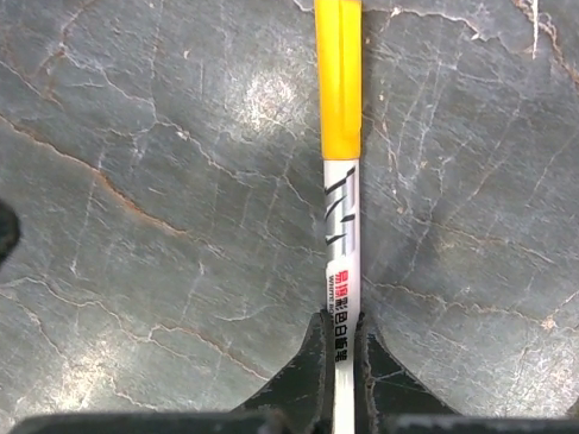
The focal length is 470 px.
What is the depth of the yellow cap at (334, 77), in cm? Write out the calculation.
Actual span ≈ 1.1 cm
Edge pixels: (319, 77), (360, 77)
Span in pixels = 360 - 319 = 41 px
Distance = focal length * actual span / span in pixels = 470 * 1.1 / 41 = 12.6 cm
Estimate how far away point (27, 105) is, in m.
0.137
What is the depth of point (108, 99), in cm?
13.4
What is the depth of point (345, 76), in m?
0.120
